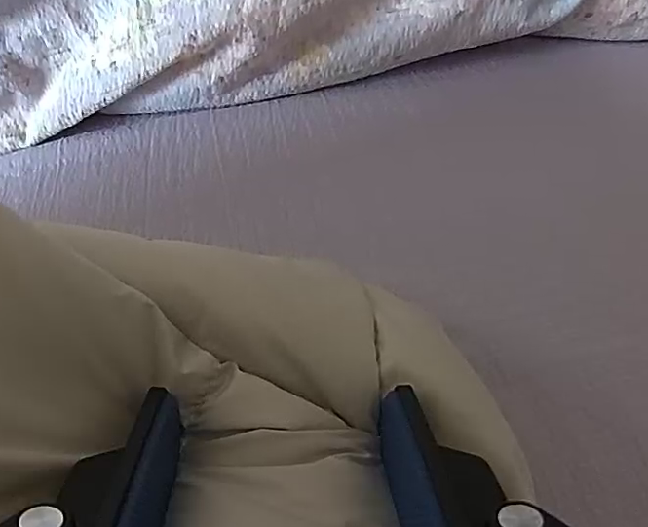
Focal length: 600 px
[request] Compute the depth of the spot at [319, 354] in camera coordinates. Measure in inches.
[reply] around 4.8 inches
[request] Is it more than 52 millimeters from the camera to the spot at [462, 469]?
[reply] yep
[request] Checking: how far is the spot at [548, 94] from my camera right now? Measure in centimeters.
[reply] around 26.0 centimeters
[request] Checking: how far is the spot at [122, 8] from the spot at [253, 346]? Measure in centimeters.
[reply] around 19.9 centimeters
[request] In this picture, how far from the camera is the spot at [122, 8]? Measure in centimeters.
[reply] around 24.6 centimeters
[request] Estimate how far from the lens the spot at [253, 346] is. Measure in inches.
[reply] around 4.7 inches
